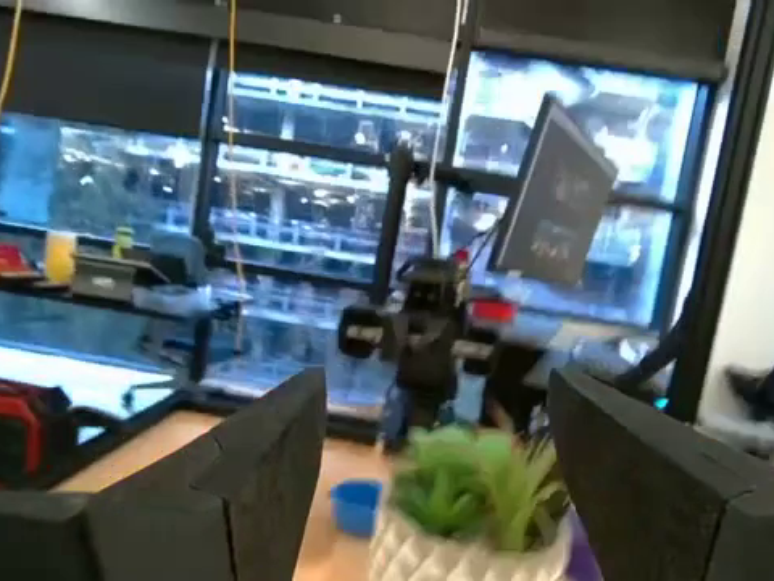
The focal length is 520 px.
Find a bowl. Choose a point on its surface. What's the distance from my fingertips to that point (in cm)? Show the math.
Where the fingertips would meet: pixel (435, 387), depth ≈ 11.0 cm
Bowl: pixel (355, 493), depth ≈ 56.5 cm
Forward = object depth − fingertip depth = 56.5 − 11.0 = 45.5 cm
Right of the fingertips ≈ -4.4 cm
Down from the fingertips ≈ 19.5 cm
Distance = √(forward² + right² + down²) = √(45.5² + (-4.4)² + 19.5²) = 49.7 cm
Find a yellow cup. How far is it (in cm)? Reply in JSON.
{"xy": [62, 241], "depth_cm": 217.5}
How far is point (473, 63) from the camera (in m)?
3.247
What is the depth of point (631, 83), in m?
3.374
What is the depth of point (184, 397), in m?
0.798
